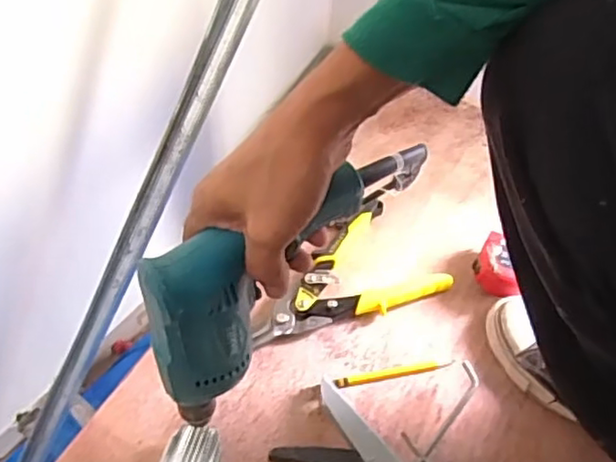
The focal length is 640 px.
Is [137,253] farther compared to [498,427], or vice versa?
[137,253]

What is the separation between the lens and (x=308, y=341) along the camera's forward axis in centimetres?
67.4

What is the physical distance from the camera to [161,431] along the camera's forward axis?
2.024 feet

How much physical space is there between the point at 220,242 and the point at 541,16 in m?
0.235

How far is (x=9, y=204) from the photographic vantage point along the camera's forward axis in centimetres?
98.5

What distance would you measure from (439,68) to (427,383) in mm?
385

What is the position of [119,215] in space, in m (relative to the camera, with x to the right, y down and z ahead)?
(-0.328, -0.028, 1.118)

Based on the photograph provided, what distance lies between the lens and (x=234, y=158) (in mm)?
408

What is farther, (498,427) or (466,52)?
(498,427)

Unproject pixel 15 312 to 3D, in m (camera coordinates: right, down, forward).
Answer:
(-0.503, 0.141, 1.111)

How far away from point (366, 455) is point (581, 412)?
0.192 meters

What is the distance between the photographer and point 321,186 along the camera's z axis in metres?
0.401

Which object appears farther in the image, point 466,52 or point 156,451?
point 156,451

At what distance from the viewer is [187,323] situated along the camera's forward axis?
42.7 centimetres

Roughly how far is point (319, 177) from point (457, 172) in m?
0.452

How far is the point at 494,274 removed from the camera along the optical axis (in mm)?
693

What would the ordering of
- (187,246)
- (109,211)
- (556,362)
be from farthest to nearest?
(109,211) → (556,362) → (187,246)

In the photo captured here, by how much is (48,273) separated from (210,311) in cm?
77.7

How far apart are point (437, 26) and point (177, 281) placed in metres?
0.220

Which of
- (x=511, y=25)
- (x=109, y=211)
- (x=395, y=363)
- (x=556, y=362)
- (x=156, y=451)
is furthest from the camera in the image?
(x=109, y=211)

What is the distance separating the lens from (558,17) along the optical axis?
0.332m

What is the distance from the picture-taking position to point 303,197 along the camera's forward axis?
0.396m

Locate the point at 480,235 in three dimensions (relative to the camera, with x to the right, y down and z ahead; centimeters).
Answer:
(20.6, 0.5, 75.9)
